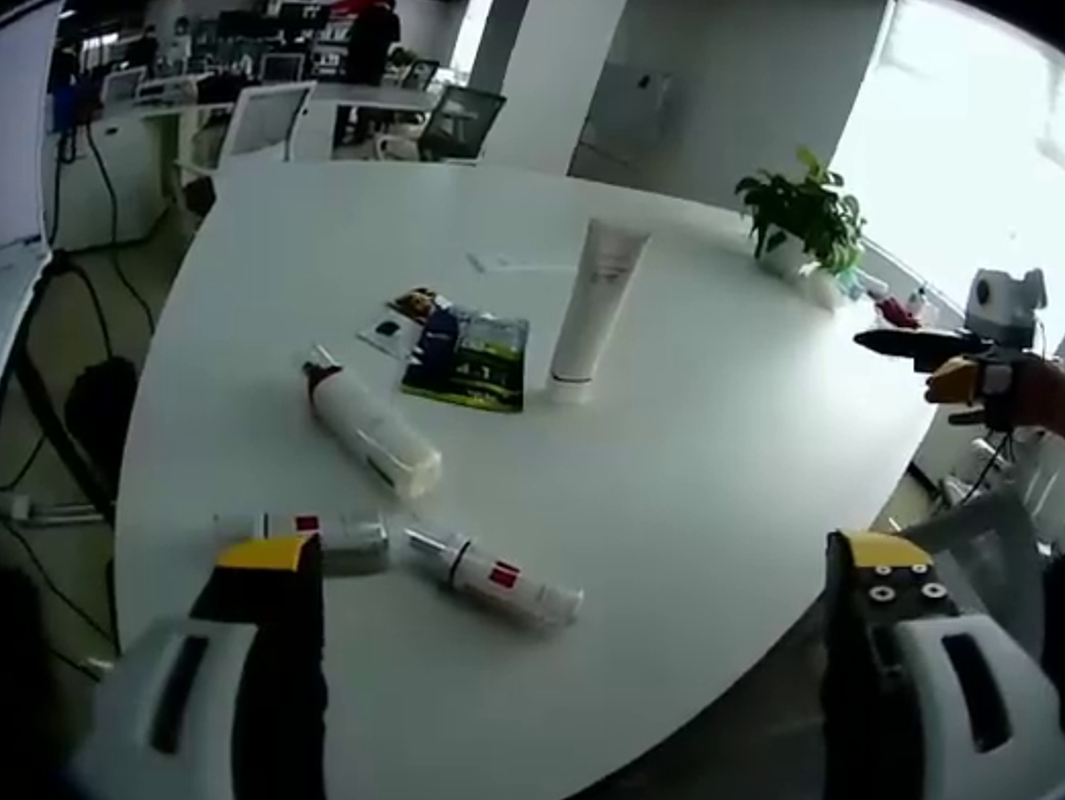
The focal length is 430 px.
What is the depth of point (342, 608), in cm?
20.1
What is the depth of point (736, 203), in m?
2.684
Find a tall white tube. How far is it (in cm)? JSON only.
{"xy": [614, 250], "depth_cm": 34.1}
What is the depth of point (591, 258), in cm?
34.0
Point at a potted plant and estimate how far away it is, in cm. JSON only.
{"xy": [804, 219], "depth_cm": 99.3}
